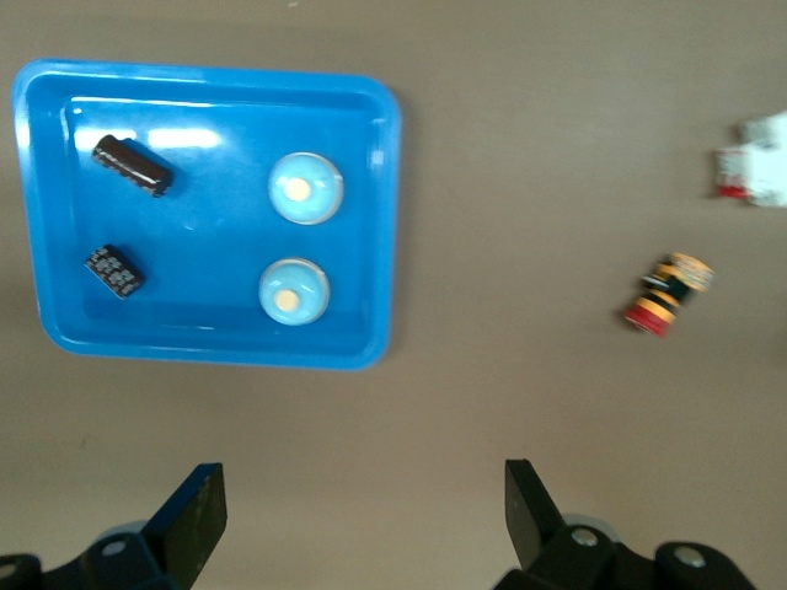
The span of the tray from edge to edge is 0.331 metres.
